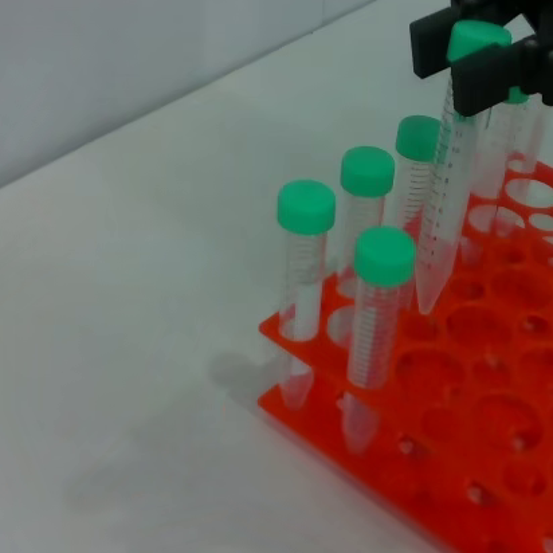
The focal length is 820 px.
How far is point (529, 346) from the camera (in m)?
0.344
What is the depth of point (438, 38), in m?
0.308
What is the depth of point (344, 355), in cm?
31.9
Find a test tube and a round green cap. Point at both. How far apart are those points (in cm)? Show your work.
Test tube: pixel (306, 202), depth ≈ 27.7 cm
Round green cap: pixel (384, 248), depth ≈ 26.7 cm
Offset across the image ≈ 3.1 cm
Depth offset = 27.7 − 26.7 = 1.0 cm
Total distance = √(offset across the image² + depth offset²) = √(3.1² + 1.0²) = 3.3 cm
